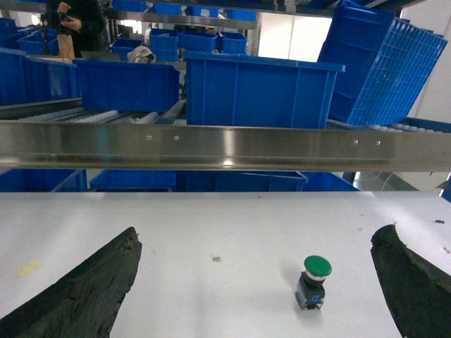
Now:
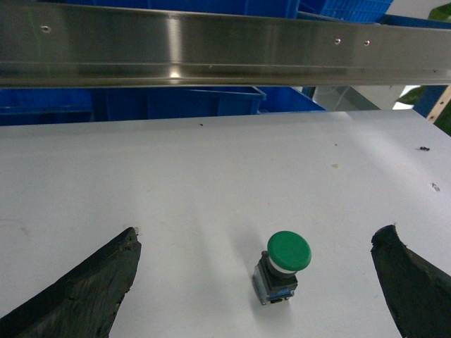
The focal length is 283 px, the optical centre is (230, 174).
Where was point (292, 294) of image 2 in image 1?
[322, 302]
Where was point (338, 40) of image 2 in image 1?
[357, 141]
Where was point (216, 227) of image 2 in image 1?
[270, 261]
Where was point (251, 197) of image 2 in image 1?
[295, 245]
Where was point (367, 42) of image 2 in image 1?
[378, 142]
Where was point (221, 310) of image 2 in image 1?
[274, 309]
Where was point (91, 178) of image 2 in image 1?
[188, 226]
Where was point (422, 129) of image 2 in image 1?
[439, 207]
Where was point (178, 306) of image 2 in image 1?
[247, 303]
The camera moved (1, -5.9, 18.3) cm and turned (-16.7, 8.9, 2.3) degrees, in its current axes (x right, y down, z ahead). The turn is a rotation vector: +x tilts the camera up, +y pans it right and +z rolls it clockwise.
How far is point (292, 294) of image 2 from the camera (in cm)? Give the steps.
Same point in image 1: (322, 302)
Lens distortion: small
With the camera's turn undone = (322, 302) rotated by (16.7, -8.9, -2.3) degrees = (273, 207)
Disparity in y = 207 - 294 = -87 px
Pixels from centre = 207 - 174 = 33 px
Depth = (focal length · move down - pixels from centre · move ahead) / disparity = (283 · (-5.9) - 33 · 18.3) / (-87) = (-1669.7 - 603.9) / (-87) = -2273.6 / (-87) = 26.1 cm
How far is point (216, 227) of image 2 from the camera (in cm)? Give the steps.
Same point in image 1: (270, 261)
Lens distortion: small
With the camera's turn undone = (270, 261) rotated by (16.7, -8.9, -2.3) degrees = (226, 175)
Disparity in y = 175 - 227 = -52 px
Pixels from centre = 175 - 174 = 1 px
Depth = (focal length · move down - pixels from centre · move ahead) / disparity = (283 · (-5.9) - 1 · 18.3) / (-52) = (-1669.7 - 18.3) / (-52) = -1688 / (-52) = 32.5 cm
